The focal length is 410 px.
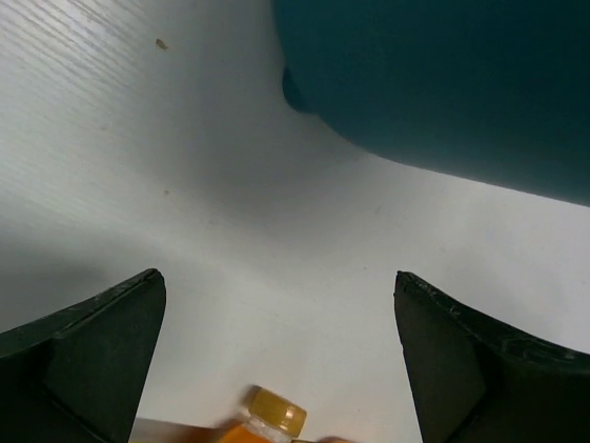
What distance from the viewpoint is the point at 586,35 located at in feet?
0.342

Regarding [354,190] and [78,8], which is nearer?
[78,8]

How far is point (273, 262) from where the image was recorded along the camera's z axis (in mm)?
291

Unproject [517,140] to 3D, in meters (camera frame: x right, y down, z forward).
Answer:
(0.078, -0.028, 0.145)

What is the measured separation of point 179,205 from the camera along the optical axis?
24.4 cm

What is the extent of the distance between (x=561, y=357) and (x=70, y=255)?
0.220m

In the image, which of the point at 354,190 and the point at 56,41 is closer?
the point at 56,41

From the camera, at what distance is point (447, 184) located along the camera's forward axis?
379mm

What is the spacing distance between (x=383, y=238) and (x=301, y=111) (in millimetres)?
134

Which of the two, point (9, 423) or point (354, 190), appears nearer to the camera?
point (9, 423)

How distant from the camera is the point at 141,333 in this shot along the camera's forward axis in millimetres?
126

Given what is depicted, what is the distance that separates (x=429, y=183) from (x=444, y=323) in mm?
286

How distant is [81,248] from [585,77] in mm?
226

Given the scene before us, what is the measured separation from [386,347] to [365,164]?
0.582 ft

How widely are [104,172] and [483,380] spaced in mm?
203

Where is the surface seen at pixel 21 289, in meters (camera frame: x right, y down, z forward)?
(-0.140, 0.035, 0.207)

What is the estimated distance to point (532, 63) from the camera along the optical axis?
119 millimetres

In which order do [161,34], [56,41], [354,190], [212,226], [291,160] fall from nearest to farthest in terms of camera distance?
[56,41] → [161,34] → [212,226] → [291,160] → [354,190]

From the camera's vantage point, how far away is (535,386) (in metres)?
0.060

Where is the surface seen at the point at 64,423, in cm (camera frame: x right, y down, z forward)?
(-4.9, 4.3, 8.5)

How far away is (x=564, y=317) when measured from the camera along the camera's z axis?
602 millimetres

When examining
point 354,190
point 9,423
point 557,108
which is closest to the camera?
point 9,423

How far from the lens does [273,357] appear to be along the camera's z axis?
31.0 centimetres
